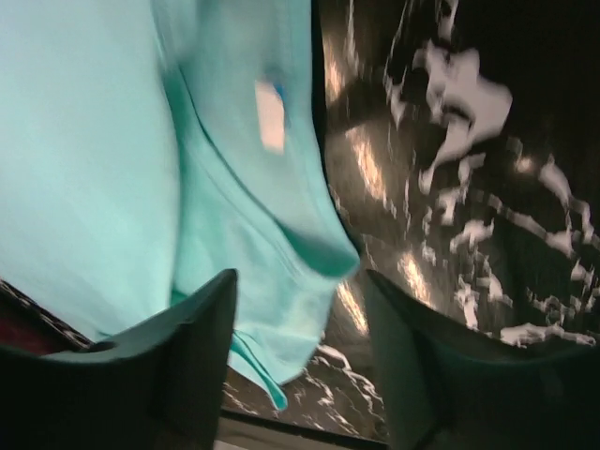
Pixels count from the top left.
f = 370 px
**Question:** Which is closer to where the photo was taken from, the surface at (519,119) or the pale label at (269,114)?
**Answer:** surface at (519,119)

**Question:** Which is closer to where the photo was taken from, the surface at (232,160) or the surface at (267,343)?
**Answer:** surface at (232,160)

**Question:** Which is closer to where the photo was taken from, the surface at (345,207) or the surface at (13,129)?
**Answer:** surface at (345,207)

